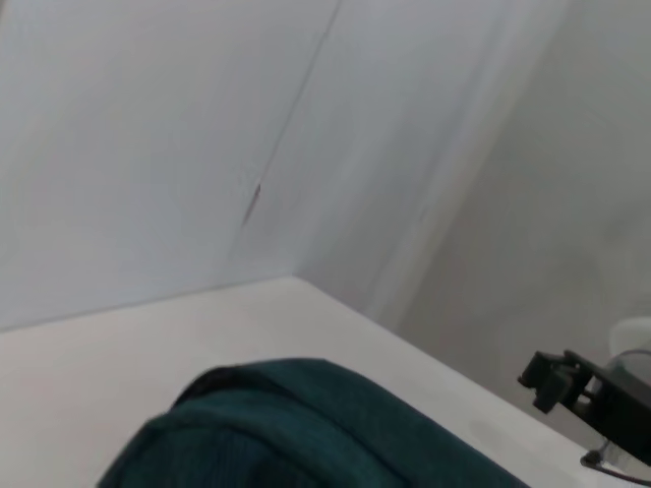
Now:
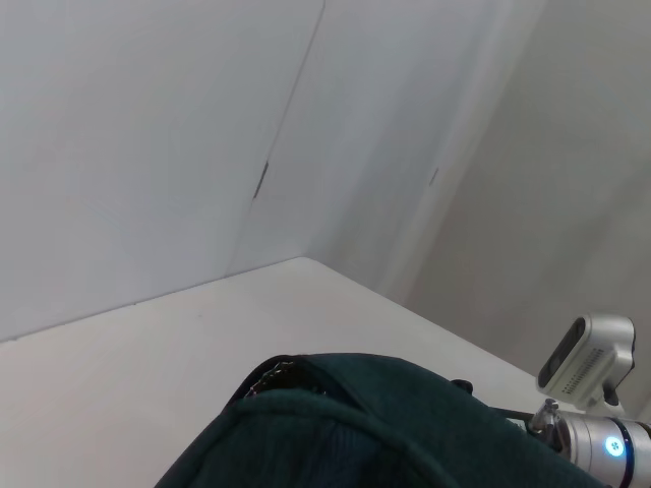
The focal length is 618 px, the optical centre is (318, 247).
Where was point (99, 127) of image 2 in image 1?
[106, 147]
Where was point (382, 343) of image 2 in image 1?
[359, 359]
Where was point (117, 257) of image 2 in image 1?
[115, 263]
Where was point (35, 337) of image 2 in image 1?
[37, 329]
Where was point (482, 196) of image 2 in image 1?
[474, 229]
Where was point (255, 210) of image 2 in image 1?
[246, 229]
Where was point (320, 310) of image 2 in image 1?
[303, 325]
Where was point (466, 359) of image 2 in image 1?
[438, 379]
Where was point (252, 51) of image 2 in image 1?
[248, 86]
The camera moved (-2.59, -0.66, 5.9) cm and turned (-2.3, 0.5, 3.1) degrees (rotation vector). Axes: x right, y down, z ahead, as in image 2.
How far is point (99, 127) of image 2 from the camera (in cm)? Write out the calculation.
Match in image 1: (106, 147)
Lens distortion: small
Corrected for the turn = (106, 147) rotated by (2.3, -0.5, -3.1) degrees = (93, 133)
Shift in x = 93 - 99 = -6 px, too small to triangulate
Depth by eye: about 43.2 cm
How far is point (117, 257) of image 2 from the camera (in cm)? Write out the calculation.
Match in image 1: (115, 263)
Lens distortion: small
Corrected for the turn = (115, 263) rotated by (2.3, -0.5, -3.1) degrees = (110, 249)
Shift in y = 249 - 257 = -8 px, too small to triangulate
Depth by eye: about 52.3 cm
